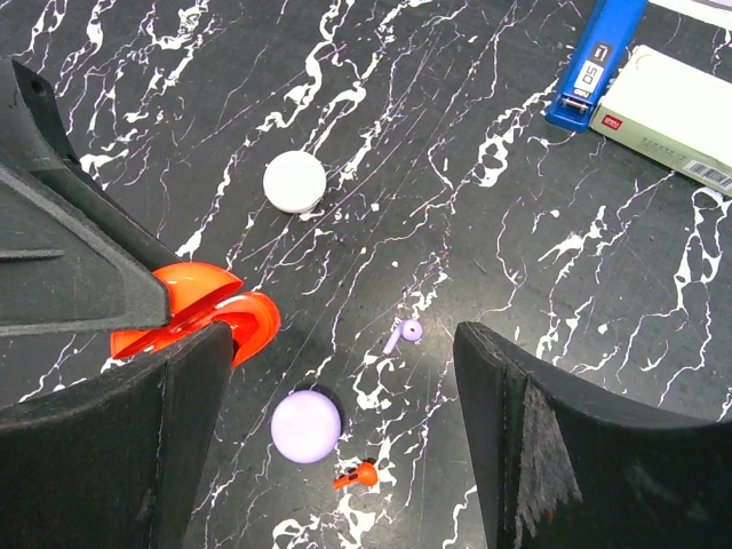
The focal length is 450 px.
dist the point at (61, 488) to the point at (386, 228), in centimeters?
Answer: 30.3 cm or so.
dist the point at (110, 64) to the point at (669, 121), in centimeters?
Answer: 46.8 cm or so.
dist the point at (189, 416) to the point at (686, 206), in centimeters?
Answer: 36.2 cm or so.
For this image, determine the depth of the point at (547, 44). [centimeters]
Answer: Approximately 36.4 cm.
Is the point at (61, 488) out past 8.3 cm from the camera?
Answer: No
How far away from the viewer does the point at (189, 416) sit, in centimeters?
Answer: The point at (189, 416) sits about 11.0 cm away.
